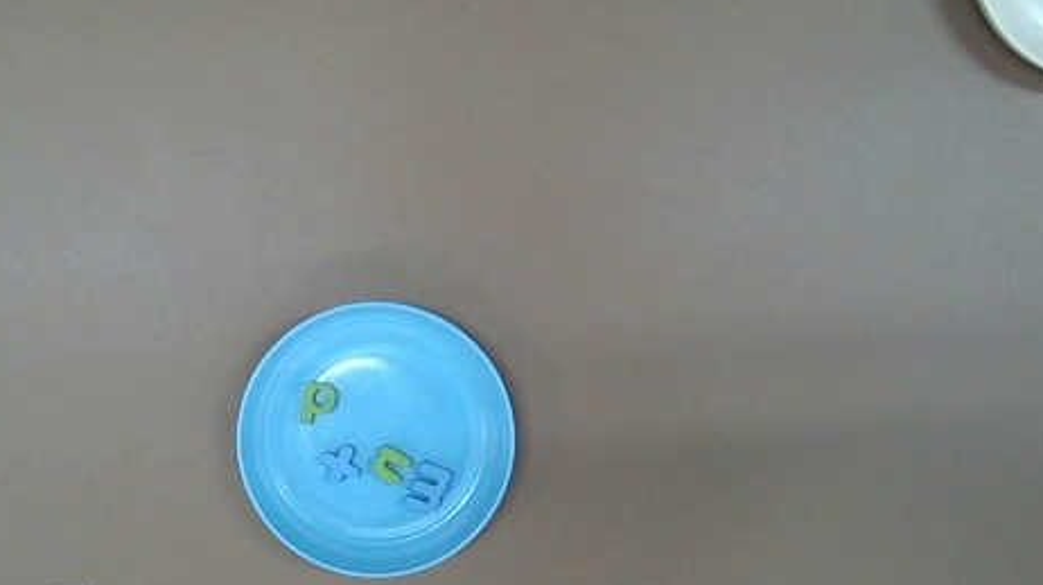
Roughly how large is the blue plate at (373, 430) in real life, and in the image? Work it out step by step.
Real size ≈ 19.8 cm
Edges: (238, 440), (513, 440)
Apparent size = 513 − 238 = 275 px
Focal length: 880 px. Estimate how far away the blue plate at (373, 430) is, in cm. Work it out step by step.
Depth = focal length × real size / apparent size = 880 × 19.8 / 275 = 63.4 cm
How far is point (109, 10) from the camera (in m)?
0.641
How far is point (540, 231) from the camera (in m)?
0.649
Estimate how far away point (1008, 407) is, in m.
0.657
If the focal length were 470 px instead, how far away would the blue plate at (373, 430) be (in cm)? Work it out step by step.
Depth = focal length × real size / apparent size = 470 × 19.8 / 275 = 33.8 cm
